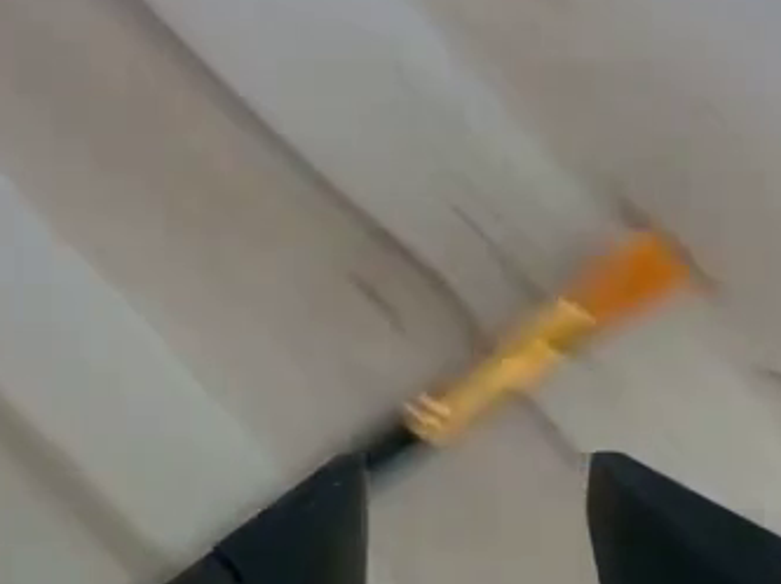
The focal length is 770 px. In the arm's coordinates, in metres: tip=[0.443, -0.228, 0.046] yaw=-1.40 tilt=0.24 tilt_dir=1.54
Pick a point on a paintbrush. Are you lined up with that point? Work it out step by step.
Paintbrush: pixel (643, 270)
Where the gripper would land: (531, 387)
Offset right in the image ≈ 0.019 m
Offset up in the image ≈ 0.024 m
Image right, in the arm's axes = (cos(yaw), sin(yaw)) = (cos(-1.40), sin(-1.40)) = (0.170, -0.985)
Image up, in the arm's axes = (-sin(yaw), cos(yaw)) = (0.985, 0.170)
Move = offset right × image right + offset up × image up = 0.019 × (0.170, -0.985) + 0.024 × (0.985, 0.170) = (0.027, -0.015) m
Goal = tip + move = (0.443, -0.228) + (0.027, -0.015) = (0.470, -0.243) m
Distance to move = √(0.027² + (-0.015)²) = 0.031 m
Lined up (within 0.02 m)? 0.031 ≥ 0.02, so no
